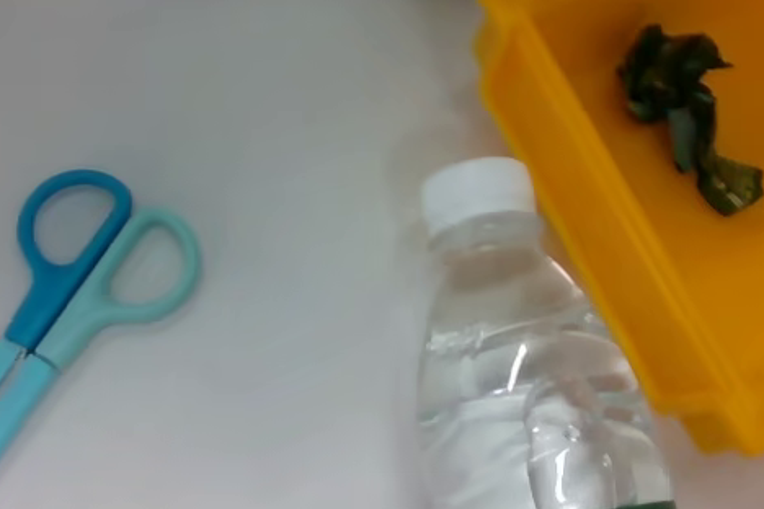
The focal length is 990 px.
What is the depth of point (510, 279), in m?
0.25
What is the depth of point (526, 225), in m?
0.26
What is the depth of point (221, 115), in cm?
31.1
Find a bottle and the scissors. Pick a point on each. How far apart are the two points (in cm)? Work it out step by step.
Bottle: pixel (544, 470), depth ≈ 22.9 cm
Scissors: pixel (69, 304), depth ≈ 27.6 cm
Difference in the image plane ≈ 12.8 cm
Depth difference = 27.6 - 22.9 = 4.7 cm
Distance = sqrt(difference in the image plane^2 + depth difference^2) = sqrt(12.8^2 + 4.7^2) = 13.6 cm
